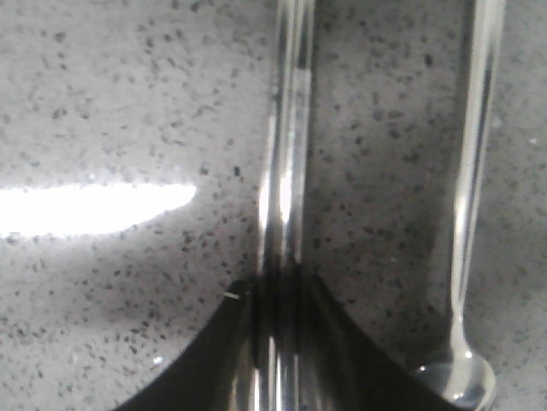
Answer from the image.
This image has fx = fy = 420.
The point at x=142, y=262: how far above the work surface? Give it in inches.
0.0

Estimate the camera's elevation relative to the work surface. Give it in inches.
4.5

